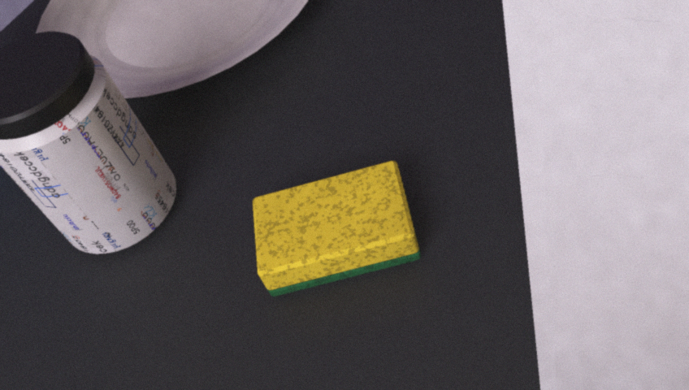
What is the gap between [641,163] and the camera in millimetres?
214

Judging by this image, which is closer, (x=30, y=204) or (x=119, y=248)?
(x=119, y=248)

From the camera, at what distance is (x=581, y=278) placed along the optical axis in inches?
10.48

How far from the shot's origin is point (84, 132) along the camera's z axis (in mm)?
406

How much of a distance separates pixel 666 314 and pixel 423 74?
27.6 centimetres

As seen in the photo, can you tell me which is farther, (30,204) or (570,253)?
(30,204)

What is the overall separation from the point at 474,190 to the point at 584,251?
0.19 meters

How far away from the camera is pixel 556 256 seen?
25.8cm

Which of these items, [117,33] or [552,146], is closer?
[552,146]

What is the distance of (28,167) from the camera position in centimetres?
40.8

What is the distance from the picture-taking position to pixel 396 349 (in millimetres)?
388

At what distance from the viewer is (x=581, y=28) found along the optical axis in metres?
0.18

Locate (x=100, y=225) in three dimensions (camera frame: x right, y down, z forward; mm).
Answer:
(-146, 18, 450)

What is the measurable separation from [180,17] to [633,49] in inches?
19.39

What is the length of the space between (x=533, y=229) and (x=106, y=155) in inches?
10.32

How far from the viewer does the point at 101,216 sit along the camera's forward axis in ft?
1.46

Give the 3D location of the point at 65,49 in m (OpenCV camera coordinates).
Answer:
(-0.153, -0.079, 0.412)
